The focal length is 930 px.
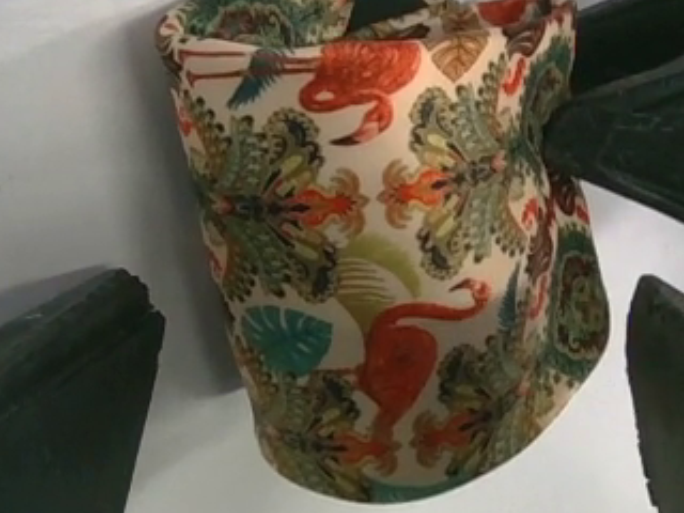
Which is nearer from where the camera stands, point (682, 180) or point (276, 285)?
point (276, 285)

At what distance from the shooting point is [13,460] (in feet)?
0.34

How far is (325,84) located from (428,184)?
2.0 cm

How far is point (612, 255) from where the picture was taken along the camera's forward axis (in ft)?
0.95

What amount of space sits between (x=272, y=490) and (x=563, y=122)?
0.09 m

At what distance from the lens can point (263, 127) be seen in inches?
5.18

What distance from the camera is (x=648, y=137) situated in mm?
183

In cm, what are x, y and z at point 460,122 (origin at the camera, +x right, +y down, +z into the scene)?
(1.7, -1.9, 13.0)

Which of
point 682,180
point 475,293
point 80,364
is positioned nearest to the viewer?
point 80,364

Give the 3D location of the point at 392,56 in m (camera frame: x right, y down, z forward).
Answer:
(0.007, -0.027, 0.124)

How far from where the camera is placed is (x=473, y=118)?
0.433ft

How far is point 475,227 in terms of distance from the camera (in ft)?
0.45

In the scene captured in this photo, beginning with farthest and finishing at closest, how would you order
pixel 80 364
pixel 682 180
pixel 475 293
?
pixel 682 180, pixel 475 293, pixel 80 364

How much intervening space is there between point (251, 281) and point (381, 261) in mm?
22

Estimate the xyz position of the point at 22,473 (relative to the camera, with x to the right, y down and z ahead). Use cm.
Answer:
(-3.4, 2.3, 10.5)

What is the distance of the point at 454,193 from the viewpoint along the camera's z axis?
0.435ft

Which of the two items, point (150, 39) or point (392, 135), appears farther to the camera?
point (150, 39)

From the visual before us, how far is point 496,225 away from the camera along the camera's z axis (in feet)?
0.46

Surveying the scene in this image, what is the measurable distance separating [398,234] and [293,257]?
0.02m

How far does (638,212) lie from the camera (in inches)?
11.77

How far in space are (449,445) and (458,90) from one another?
5.8 centimetres

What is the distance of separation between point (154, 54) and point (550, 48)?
0.222 ft
